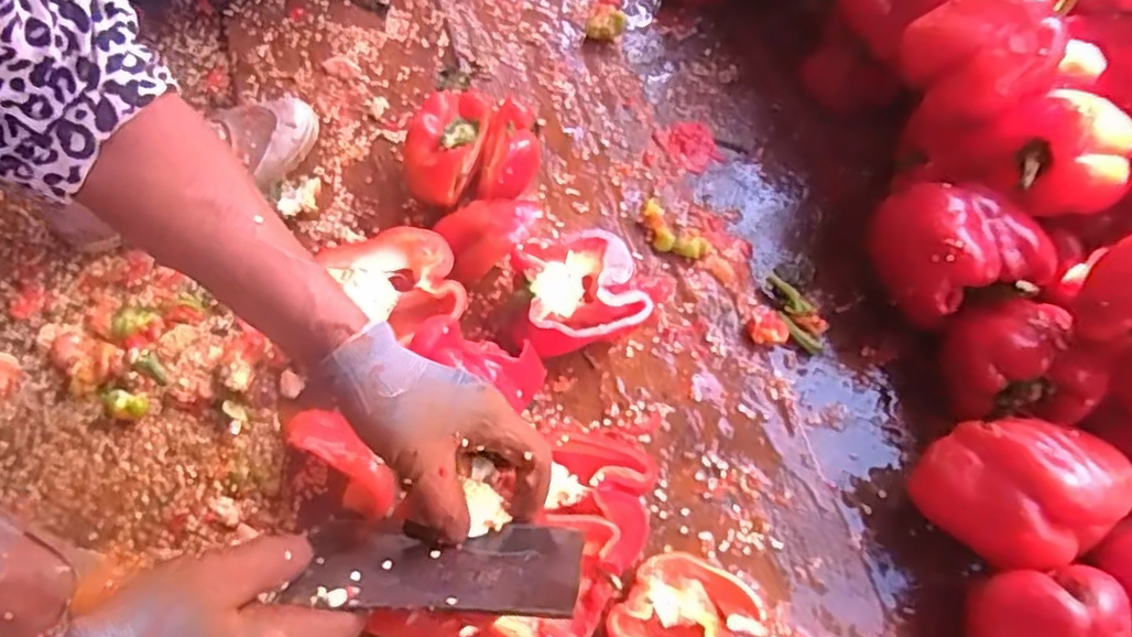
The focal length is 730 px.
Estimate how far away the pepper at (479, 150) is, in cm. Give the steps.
Edges: (402, 150), (540, 150)
Actual size ≈ 11.8 cm
Size in pixels = 540 - 402 = 138 px
Distance from the camera = focal length × actual size / size in pixels = 730 × 11.8 / 138 = 62.4 cm
